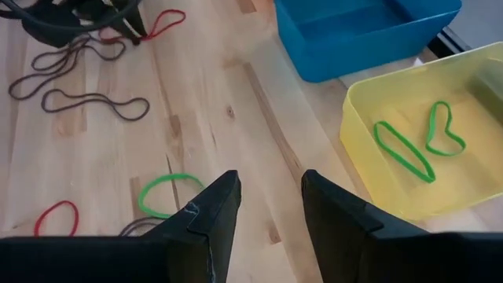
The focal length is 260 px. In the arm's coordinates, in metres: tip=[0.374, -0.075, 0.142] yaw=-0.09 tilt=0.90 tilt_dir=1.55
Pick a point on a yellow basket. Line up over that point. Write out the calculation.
Yellow basket: pixel (460, 79)
Going straight down, the gripper lands at: (276, 240)
Gap right in the image ~ 0.209 m
Gap up in the image ~ 0.157 m
Image right, in the arm's axes = (cos(yaw), sin(yaw)) = (cos(-0.09), sin(-0.09)) = (0.996, -0.090)
Image up, in the arm's axes = (-sin(yaw), cos(yaw)) = (0.090, 0.996)
Move = gap right * image right + gap up * image up = 0.209 * (0.996, -0.090) + 0.157 * (0.090, 0.996) = (0.222, 0.138) m
New position = tip + move = (0.374, -0.075) + (0.222, 0.138) = (0.596, 0.063) m
Length of the move = sqrt(0.222**2 + 0.138**2) = 0.261 m
Lined up to begin with (within 0.02 m)? 0.261 >= 0.02, so no
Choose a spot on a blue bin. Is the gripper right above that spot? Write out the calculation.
Blue bin: pixel (350, 49)
Going straight down, the gripper lands at: (276, 240)
Gap right in the image ~ 0.090 m
Gap up in the image ~ 0.185 m
Image right, in the arm's axes = (cos(yaw), sin(yaw)) = (cos(-0.09), sin(-0.09)) = (0.996, -0.090)
Image up, in the arm's axes = (-sin(yaw), cos(yaw)) = (0.090, 0.996)
Move = gap right * image right + gap up * image up = 0.090 * (0.996, -0.090) + 0.185 * (0.090, 0.996) = (0.106, 0.176) m
New position = tip + move = (0.374, -0.075) + (0.106, 0.176) = (0.480, 0.101) m
Length of the move = sqrt(0.106**2 + 0.176**2) = 0.205 m
Lined up (within 0.02 m)? 0.205 >= 0.02, so no
